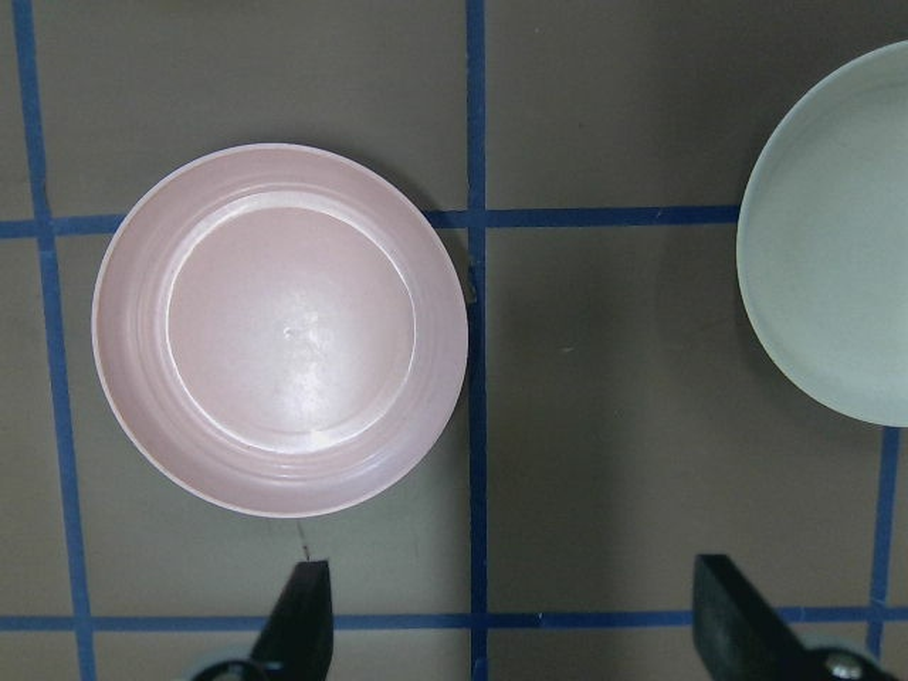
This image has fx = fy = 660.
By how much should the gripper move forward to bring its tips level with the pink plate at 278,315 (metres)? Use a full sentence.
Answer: Along the tool axis, the pink plate at 278,315 sits beyond the tool tip by 0.218 metres.
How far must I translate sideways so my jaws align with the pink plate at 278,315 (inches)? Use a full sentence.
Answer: The side offset from the fingertips to the pink plate at 278,315 works out to 4.5 inches to the left.
